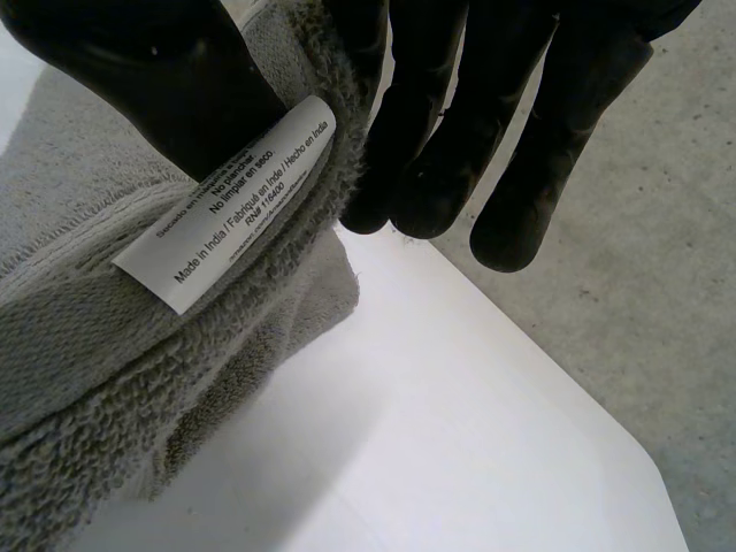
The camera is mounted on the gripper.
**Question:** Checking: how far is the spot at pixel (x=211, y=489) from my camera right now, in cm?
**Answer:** 18.9 cm

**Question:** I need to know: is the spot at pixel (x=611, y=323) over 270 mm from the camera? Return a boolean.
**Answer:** true

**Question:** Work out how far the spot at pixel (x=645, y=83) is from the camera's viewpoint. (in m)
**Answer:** 0.602 m

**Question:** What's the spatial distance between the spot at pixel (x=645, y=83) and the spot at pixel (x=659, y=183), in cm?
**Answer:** 13.5 cm

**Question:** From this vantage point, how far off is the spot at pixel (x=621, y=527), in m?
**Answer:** 0.407 m

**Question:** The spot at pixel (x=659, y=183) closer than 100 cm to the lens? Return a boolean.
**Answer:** true

